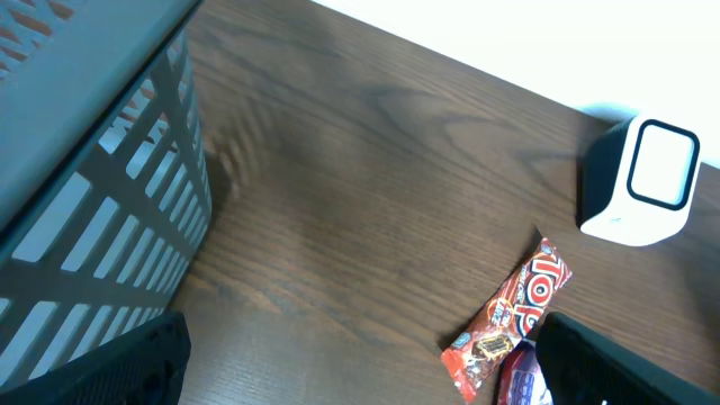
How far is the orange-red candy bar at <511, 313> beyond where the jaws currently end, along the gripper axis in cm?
Still 19.5 cm.
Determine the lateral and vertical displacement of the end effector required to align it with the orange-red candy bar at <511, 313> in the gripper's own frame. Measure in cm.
Move 14.3 cm to the right and 17.4 cm down.
